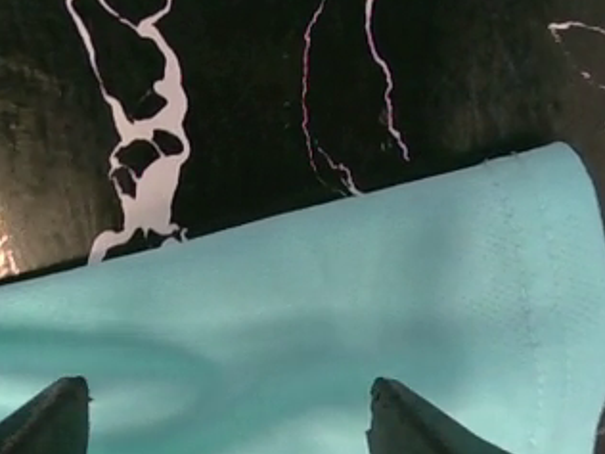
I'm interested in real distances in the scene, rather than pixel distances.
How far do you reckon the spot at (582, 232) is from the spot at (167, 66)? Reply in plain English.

The straight-line distance between the spot at (582, 232) and the spot at (167, 66) is 89 mm.

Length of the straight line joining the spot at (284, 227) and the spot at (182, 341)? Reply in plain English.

The straight-line distance between the spot at (284, 227) and the spot at (182, 341) is 34 mm.

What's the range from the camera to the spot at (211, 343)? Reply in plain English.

From where the picture was taken, the spot at (211, 343) is about 162 mm away.

